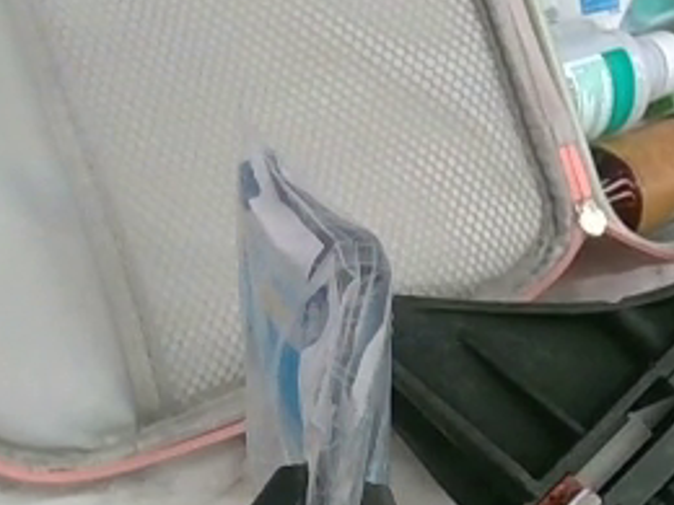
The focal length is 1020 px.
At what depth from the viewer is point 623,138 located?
0.43 meters

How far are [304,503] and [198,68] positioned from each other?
0.22m

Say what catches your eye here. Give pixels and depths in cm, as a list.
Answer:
- green-and-white bottle [636,78]: 42.5 cm
- blue-and-white packet [312,330]: 15.4 cm

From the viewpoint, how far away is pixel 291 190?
172 millimetres

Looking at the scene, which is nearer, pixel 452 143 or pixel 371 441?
pixel 371 441

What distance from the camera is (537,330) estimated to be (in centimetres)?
30.6

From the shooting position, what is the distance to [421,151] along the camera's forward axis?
1.139 ft

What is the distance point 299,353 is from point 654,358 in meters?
0.17

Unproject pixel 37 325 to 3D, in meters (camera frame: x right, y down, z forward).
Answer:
(-0.100, 0.025, 0.343)

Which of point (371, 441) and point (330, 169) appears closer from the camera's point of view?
point (371, 441)

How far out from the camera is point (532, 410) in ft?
0.98

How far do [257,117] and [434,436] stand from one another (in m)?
0.12

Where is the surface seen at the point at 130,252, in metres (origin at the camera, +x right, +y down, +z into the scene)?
(-0.066, 0.001, 0.333)

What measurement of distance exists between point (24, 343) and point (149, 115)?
0.09 m

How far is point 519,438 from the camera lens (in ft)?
0.98

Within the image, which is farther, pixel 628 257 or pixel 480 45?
pixel 628 257

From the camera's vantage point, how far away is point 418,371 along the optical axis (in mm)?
304

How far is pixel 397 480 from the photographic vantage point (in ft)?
1.29
